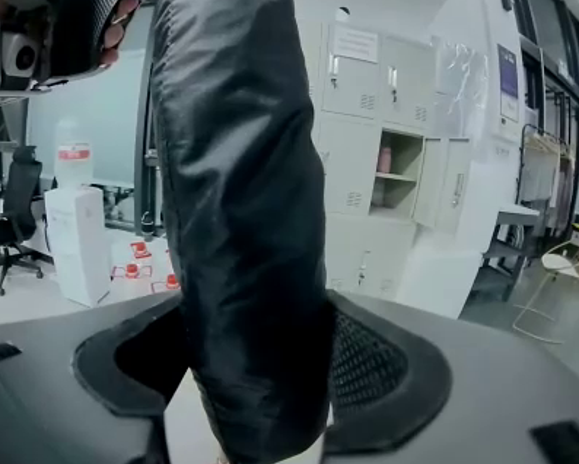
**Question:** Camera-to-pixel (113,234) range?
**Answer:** 162.9 centimetres or so.

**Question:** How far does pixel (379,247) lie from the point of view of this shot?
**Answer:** Around 113.2 centimetres.

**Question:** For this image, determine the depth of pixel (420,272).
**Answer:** It's roughly 118.1 centimetres from the lens.

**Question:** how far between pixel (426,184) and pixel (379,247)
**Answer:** About 38.8 centimetres apart.

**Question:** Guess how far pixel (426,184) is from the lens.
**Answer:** Roughly 99.5 centimetres from the viewpoint.

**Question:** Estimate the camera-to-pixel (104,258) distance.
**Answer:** That's 134.3 centimetres.

